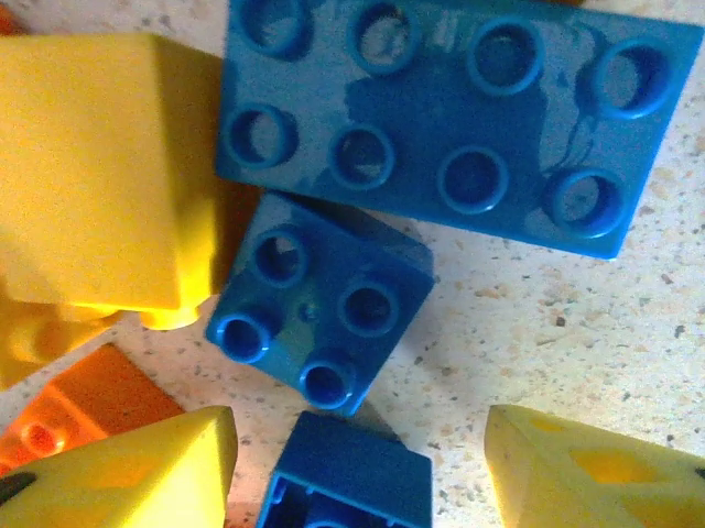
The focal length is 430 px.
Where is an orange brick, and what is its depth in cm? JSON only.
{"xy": [101, 398], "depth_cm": 9.6}
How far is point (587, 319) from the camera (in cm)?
8.6
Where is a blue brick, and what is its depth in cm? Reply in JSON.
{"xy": [512, 118], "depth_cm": 5.8}
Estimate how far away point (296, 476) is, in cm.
8.5
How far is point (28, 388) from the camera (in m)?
0.117
